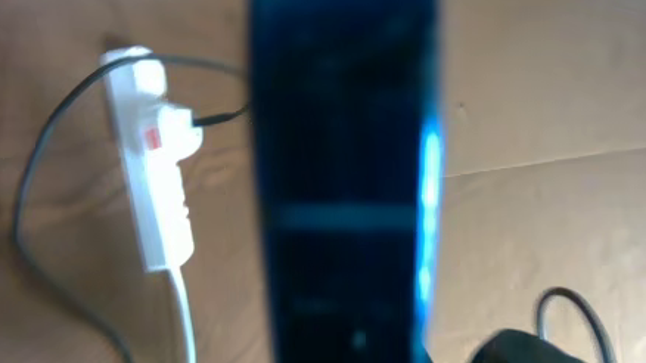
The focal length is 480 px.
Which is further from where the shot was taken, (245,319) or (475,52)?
(475,52)

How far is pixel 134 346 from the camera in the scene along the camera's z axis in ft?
1.40

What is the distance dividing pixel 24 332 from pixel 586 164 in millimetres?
794

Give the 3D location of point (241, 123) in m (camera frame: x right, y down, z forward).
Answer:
(-0.131, -0.095, 0.799)

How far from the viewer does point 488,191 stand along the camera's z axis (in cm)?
81.8

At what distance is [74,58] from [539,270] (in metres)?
0.76

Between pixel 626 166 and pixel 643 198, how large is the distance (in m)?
0.06

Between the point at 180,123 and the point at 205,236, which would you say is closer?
the point at 180,123

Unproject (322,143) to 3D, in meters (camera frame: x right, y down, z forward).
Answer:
(0.000, -0.004, 0.046)

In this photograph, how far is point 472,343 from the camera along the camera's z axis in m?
0.85

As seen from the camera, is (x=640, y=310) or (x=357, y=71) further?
(x=640, y=310)

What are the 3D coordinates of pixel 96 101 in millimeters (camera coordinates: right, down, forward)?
(-191, -68, 425)

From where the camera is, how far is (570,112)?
30.48 inches

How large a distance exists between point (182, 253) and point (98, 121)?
5.66 inches

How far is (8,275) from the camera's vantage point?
0.31m

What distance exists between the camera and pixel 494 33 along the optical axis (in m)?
0.79

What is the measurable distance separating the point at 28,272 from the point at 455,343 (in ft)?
2.36

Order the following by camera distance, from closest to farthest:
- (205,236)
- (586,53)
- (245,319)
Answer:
1. (205,236)
2. (245,319)
3. (586,53)

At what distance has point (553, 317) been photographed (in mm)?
802

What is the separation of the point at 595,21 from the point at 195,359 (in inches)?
30.45

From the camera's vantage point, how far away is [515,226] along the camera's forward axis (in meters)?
0.81

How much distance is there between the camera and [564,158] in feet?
2.57

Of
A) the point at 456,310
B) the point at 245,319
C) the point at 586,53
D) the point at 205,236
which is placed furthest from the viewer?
the point at 456,310
